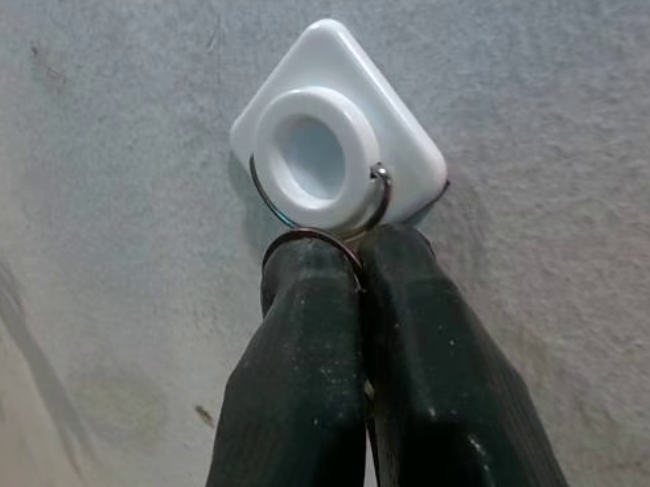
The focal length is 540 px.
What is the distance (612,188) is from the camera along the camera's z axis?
0.273 feet

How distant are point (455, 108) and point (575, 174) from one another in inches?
0.91

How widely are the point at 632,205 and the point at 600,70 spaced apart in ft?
0.071

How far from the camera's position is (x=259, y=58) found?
0.114m

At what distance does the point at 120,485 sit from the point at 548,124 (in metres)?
0.247

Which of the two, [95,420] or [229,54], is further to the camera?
[95,420]

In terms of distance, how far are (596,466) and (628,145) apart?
6.3 cm

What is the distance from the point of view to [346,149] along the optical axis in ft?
0.326

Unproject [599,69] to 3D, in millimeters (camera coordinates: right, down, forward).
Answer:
(41, -26, 77)

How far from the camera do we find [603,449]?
0.330 ft

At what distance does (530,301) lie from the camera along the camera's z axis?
0.098m

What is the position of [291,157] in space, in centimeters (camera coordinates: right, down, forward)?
(-0.7, -1.8, 11.0)

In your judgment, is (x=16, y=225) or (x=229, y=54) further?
(x=16, y=225)

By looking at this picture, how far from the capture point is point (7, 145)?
198mm

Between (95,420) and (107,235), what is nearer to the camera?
(107,235)

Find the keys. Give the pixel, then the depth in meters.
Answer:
(319,232), 0.106 meters

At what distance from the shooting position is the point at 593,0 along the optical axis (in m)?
0.074

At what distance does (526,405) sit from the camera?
0.230ft
